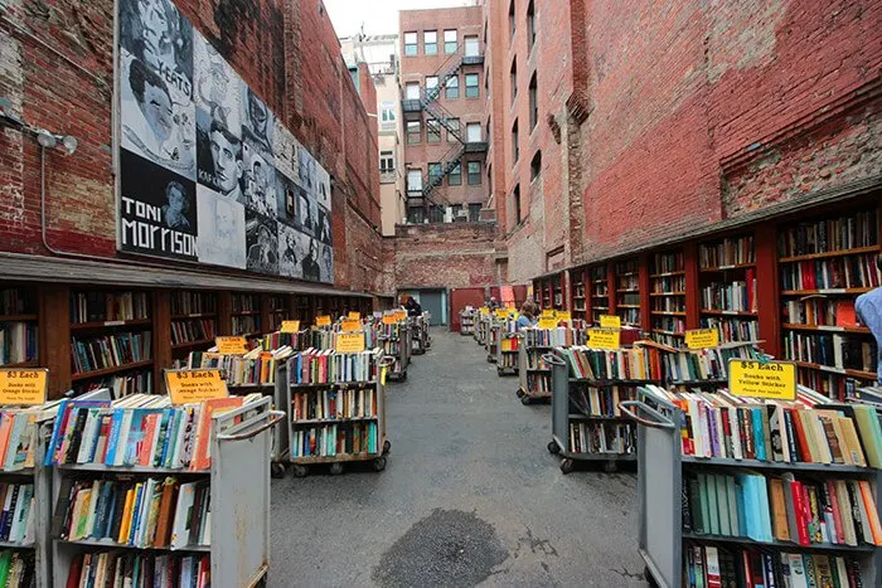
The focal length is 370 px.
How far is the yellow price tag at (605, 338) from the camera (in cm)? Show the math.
Opposite edges: (587, 338), (620, 339)
Physical size ≈ 36.3 cm
Apparent size = √((620 − 587)² + (339 − 338)²) = 33 px
Distance = focal length × physical size ÷ apparent size = 370 × 36.3 ÷ 33 = 407.0 cm
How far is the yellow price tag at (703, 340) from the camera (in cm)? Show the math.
Opposite edges: (684, 340), (718, 338)
Physical size ≈ 35.4 cm
Apparent size = √((718 − 684)² + (340 − 338)²) = 34 px
Distance = focal length × physical size ÷ apparent size = 370 × 35.4 ÷ 34 = 385.2 cm
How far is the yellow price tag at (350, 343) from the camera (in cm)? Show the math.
Opposite edges: (334, 342), (365, 342)
Physical size ≈ 34.7 cm
Apparent size = 365 − 334 = 31 px
Distance = focal length × physical size ÷ apparent size = 370 × 34.7 ÷ 31 = 414.2 cm
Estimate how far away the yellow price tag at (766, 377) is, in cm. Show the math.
Opposite edges: (728, 378), (797, 381)
Physical size ≈ 39.6 cm
Apparent size = √((797 − 728)² + (381 − 378)²) = 69 px
Distance = focal length × physical size ÷ apparent size = 370 × 39.6 ÷ 69 = 212.3 cm
